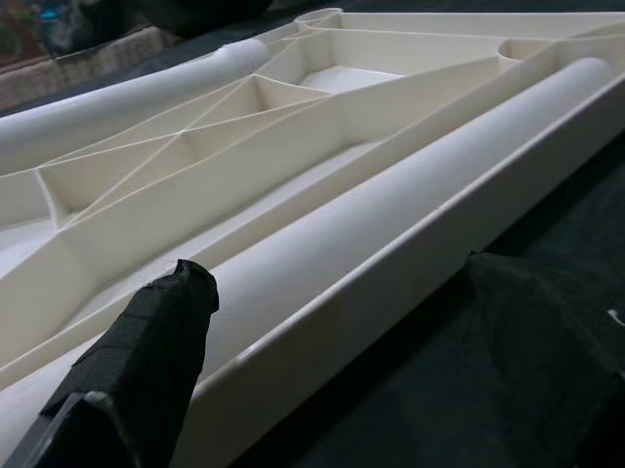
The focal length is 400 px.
Along the camera's viewing axis, the spot at pixel (69, 294) is 18.0 centimetres out.
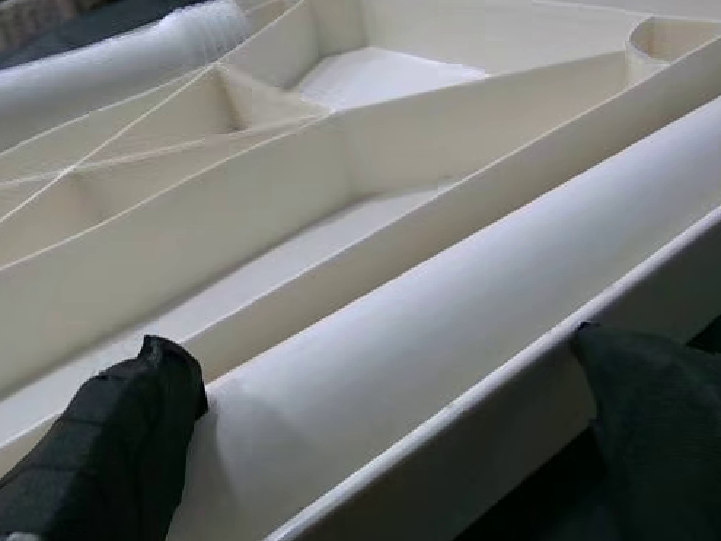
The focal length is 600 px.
Along the camera's viewing axis, the spot at pixel (243, 404) is 9.7 centimetres out.
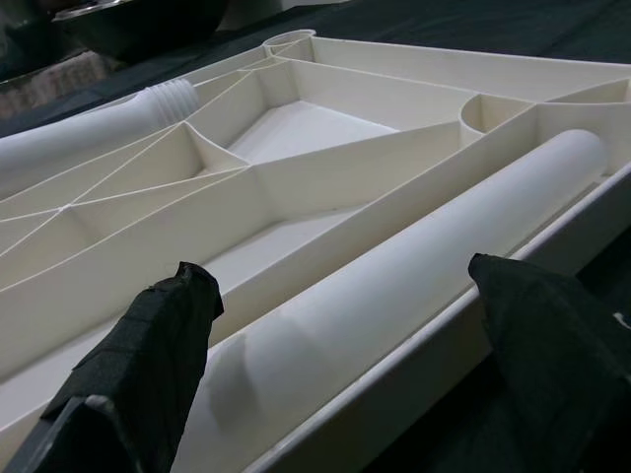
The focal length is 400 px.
Along the camera's viewing axis, the spot at pixel (389, 383) is 9.7 centimetres out.
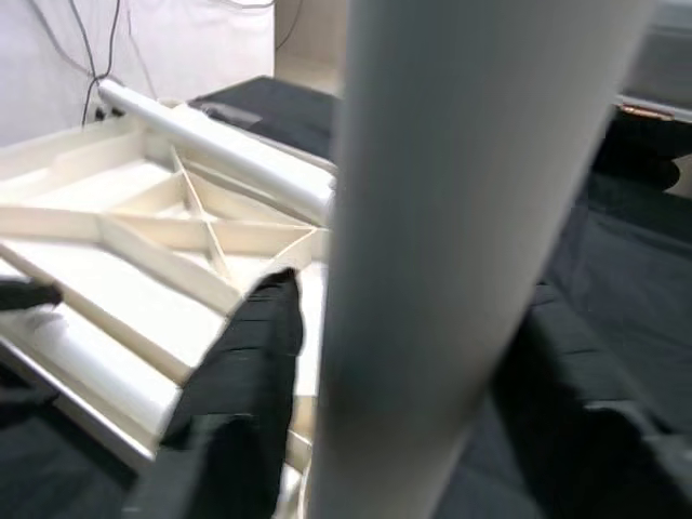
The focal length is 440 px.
Along the camera's viewing axis, the spot at pixel (282, 241) is 37.7 centimetres out.
